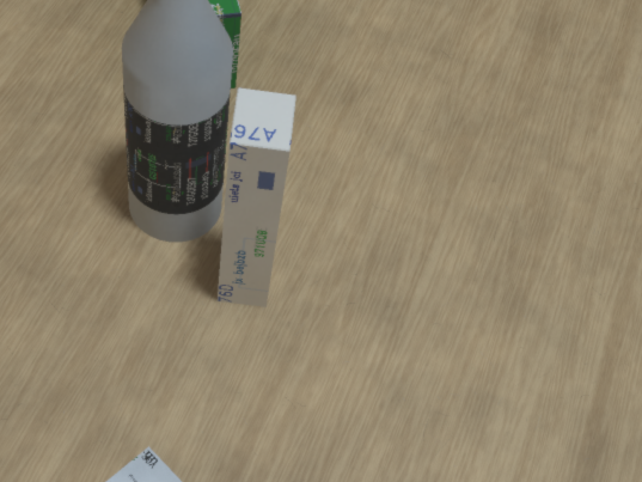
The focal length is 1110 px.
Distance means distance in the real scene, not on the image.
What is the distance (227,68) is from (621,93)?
449 millimetres

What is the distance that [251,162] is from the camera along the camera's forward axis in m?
0.721

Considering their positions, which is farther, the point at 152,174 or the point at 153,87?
the point at 152,174

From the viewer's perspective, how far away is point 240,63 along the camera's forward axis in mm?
1012

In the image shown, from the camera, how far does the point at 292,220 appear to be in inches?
36.39

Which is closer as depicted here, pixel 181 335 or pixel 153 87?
pixel 153 87

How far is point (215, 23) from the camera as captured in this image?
0.742 meters

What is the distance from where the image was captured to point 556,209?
0.963 meters

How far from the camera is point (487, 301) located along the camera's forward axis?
90.3 centimetres

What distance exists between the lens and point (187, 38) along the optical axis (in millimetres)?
726

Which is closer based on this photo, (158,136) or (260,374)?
(158,136)

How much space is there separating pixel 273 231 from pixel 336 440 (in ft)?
0.539

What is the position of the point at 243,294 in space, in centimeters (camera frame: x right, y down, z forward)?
(-6.0, 4.2, 86.2)

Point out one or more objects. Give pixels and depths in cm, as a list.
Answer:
- box (254, 194): 75.1 cm

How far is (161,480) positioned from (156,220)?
209 mm

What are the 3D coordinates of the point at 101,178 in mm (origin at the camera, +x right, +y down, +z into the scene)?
(-182, -52, 925)

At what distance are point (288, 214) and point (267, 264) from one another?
11.1 cm

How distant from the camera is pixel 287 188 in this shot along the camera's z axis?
0.942 metres
